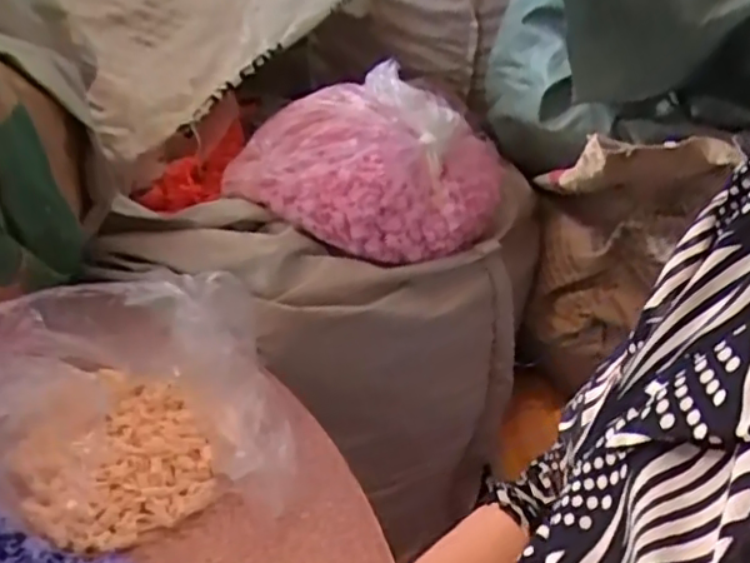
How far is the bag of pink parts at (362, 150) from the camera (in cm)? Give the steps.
Endpoints: (272, 114), (493, 219)
Real size ≈ 27.0 cm
Size in the image = sqrt((493 - 272)^2 + (219 - 114)^2) = 245 px
Focal length ≈ 720 px
Distance from the camera = focal length * real size / size in the image = 720 * 27.0 / 245 = 79.3 cm
